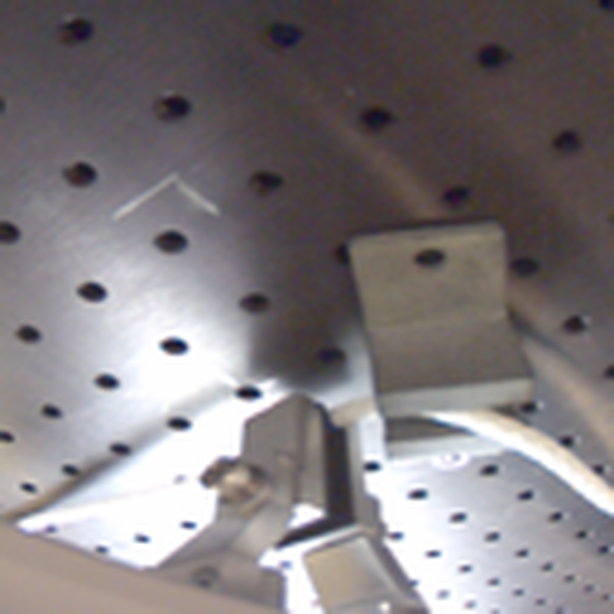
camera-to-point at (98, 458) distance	181 millimeters.
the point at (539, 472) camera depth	181 millimeters.
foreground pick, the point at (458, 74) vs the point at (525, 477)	The point at (458, 74).
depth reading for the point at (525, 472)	181 millimeters.
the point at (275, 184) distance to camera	124 millimeters.
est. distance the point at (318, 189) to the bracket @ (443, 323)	44 millimeters.
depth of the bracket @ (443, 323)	134 millimeters.
